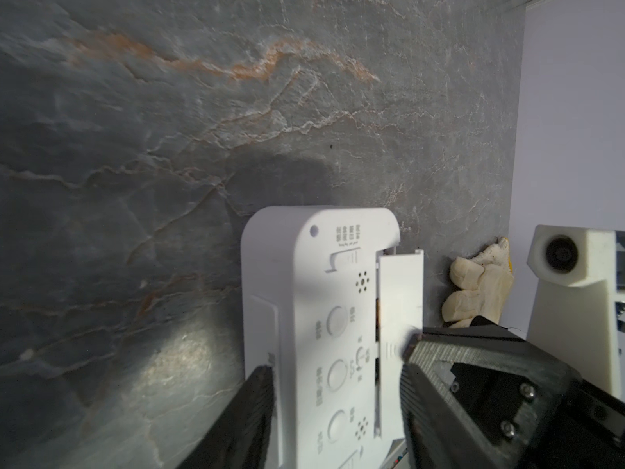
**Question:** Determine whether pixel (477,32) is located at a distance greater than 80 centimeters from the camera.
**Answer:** No.

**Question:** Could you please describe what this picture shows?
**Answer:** A white plastic device with buttons on its back and an open cover sits on a grey, veined stone-like surface, with dark gripper fingers in front of it, and part of a robotic device and a pale glove-like object to the right.

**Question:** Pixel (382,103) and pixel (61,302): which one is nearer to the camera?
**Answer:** Pixel (61,302).

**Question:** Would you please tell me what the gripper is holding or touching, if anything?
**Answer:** The gripper's dark fingers are on either side of the white device, but it isn't clear whether they are touching it.

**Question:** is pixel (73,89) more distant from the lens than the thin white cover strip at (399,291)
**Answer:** No.

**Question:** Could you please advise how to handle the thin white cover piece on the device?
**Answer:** Gently, by its edges, without bending it.

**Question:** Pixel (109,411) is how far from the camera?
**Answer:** 10.3 centimeters.

